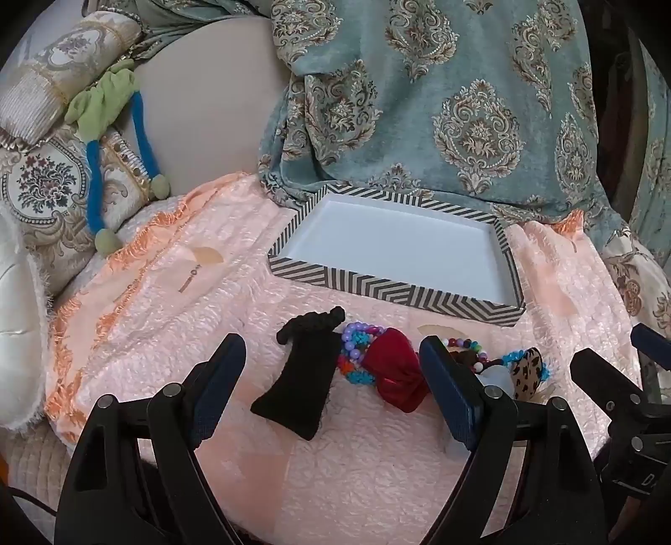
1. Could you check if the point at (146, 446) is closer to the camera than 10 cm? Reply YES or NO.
NO
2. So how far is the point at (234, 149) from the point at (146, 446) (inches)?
around 25.3 in
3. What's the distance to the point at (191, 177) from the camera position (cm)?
around 62.9 cm
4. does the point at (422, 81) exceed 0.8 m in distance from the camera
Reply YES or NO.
NO
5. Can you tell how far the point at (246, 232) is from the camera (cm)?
around 42.1 cm
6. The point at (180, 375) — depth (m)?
around 0.205 m
